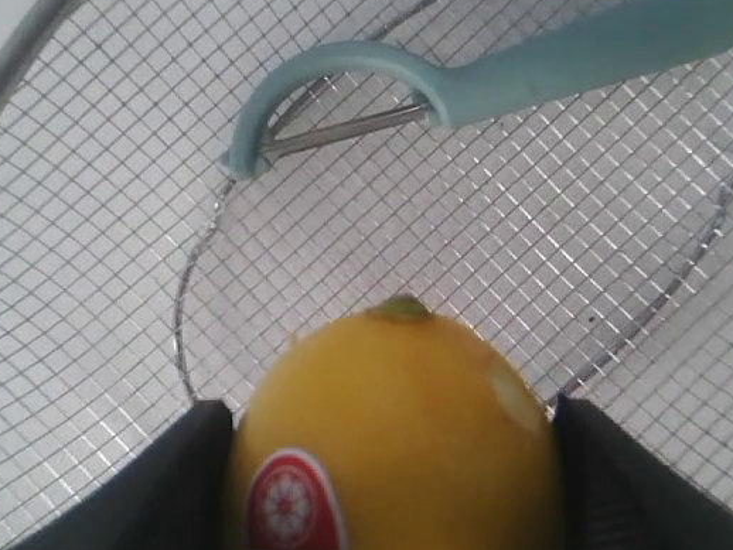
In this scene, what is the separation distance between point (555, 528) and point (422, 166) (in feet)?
0.470

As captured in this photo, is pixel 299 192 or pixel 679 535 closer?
pixel 679 535

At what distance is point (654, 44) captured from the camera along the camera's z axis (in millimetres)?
207

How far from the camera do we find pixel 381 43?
210 mm

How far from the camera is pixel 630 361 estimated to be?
0.223m

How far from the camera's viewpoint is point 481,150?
8.85 inches

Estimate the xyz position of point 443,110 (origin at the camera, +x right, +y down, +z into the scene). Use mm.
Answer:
(23, -49, 207)

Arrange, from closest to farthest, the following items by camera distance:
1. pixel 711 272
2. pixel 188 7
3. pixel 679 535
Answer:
pixel 679 535
pixel 188 7
pixel 711 272

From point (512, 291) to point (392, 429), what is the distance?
0.136 m

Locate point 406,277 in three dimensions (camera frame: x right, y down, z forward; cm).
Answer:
(1.3, 0.1, 22.4)

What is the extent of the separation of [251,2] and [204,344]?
10.6cm

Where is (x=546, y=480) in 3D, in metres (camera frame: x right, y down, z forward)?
(0.026, 0.030, 0.101)

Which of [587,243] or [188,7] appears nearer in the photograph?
[188,7]

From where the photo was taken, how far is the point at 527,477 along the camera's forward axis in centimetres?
9.8

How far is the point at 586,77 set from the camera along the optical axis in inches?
8.17

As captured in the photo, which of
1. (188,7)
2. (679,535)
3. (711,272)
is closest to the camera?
(679,535)

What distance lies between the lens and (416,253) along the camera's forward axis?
22.4 centimetres

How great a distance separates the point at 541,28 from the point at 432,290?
9.1 centimetres

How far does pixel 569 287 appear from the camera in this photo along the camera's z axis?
0.733ft

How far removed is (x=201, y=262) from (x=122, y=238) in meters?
0.025

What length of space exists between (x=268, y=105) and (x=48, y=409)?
124mm

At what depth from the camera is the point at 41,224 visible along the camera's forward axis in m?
0.205

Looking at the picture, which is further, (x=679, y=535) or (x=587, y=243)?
(x=587, y=243)
